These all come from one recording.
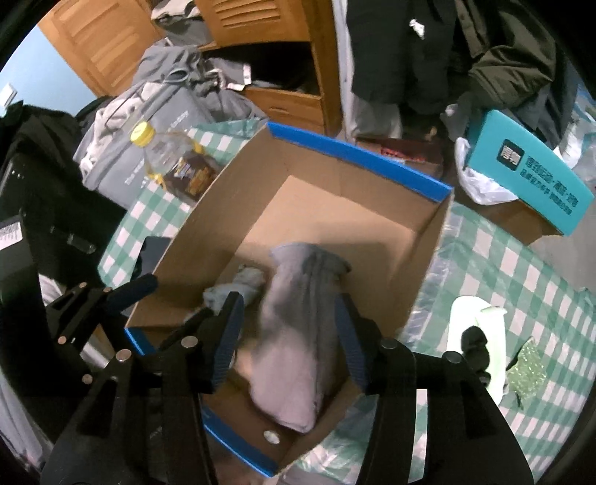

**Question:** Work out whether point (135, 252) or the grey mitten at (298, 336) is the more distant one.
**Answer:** point (135, 252)

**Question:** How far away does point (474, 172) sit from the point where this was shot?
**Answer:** around 32.4 cm

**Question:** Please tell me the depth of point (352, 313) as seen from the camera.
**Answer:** around 9.6 cm

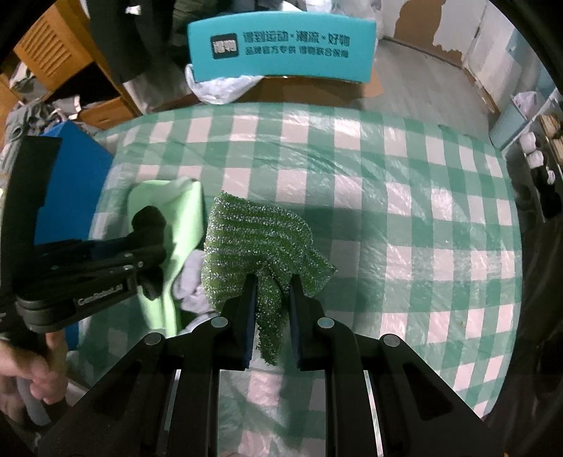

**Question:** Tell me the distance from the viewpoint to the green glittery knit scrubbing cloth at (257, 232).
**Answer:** around 12.1 cm

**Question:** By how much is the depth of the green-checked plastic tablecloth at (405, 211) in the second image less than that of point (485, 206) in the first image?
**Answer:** 15.0 cm

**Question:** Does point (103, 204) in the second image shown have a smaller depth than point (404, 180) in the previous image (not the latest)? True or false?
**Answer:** false

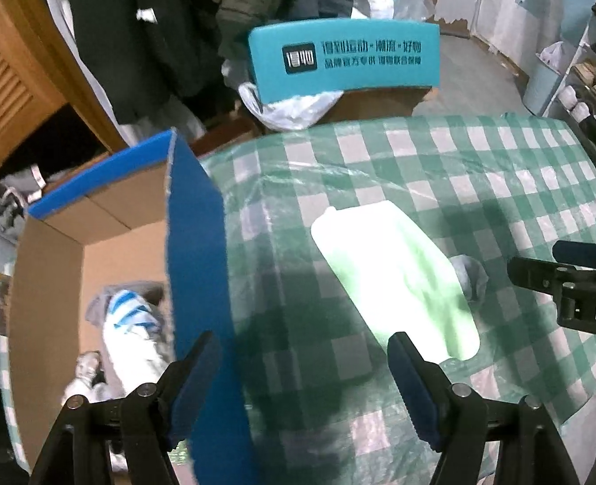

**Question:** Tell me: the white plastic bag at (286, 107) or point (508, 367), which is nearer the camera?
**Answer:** point (508, 367)

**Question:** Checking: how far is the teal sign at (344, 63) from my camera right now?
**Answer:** around 37.6 cm

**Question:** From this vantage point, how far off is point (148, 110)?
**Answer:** around 40.9 cm

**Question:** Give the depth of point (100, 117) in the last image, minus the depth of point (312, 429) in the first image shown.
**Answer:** 33.5 cm

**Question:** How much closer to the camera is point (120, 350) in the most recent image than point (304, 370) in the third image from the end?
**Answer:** 6.4 cm

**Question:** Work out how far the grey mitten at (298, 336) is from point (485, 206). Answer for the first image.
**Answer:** around 46.2 cm

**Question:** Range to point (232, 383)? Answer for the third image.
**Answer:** around 18.3 cm

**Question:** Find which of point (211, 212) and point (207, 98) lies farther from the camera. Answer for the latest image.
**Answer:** point (207, 98)

